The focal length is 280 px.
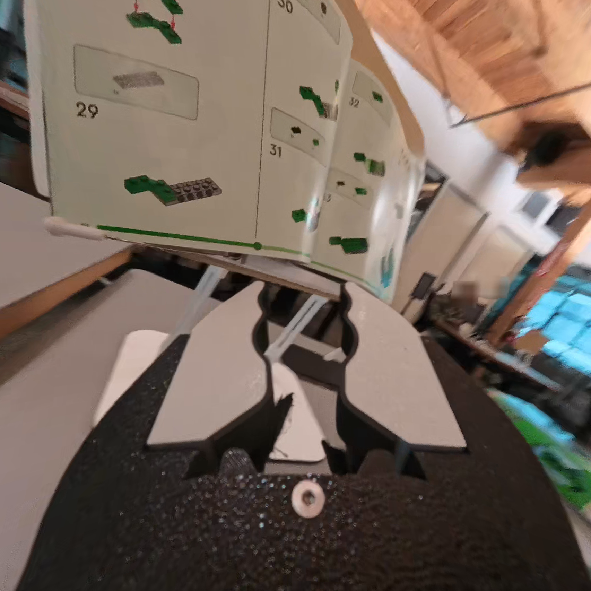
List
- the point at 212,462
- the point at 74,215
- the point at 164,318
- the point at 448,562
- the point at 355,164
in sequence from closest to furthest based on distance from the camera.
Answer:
1. the point at 448,562
2. the point at 212,462
3. the point at 74,215
4. the point at 355,164
5. the point at 164,318

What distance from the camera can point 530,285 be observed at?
3300mm

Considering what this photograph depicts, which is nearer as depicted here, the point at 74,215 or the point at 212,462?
the point at 212,462

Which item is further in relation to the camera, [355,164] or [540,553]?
[355,164]

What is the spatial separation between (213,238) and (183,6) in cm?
11.4

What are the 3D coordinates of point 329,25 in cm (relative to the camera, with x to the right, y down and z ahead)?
(2.4, -18.0, 19.2)

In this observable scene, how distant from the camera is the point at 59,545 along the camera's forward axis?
0.154 ft

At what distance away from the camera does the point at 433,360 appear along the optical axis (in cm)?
8.2

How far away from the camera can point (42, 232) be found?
344 mm

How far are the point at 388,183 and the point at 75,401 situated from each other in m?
0.353

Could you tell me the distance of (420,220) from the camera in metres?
4.057

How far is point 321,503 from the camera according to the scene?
0.159 feet

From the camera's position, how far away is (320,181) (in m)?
0.204

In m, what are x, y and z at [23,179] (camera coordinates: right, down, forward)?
(-1.882, -0.800, 2.037)

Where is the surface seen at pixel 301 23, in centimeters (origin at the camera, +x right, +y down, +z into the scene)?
(0.4, -16.6, 17.7)

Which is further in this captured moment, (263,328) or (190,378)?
(263,328)

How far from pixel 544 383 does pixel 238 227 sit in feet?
11.448

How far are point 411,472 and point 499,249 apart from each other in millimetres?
5647

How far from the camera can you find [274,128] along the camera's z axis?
17.2cm

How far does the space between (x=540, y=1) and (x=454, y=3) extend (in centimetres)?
90.6

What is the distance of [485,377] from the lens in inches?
179.66

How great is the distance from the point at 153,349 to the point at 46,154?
0.719 feet

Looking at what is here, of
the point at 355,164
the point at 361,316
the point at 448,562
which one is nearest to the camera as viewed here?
the point at 448,562
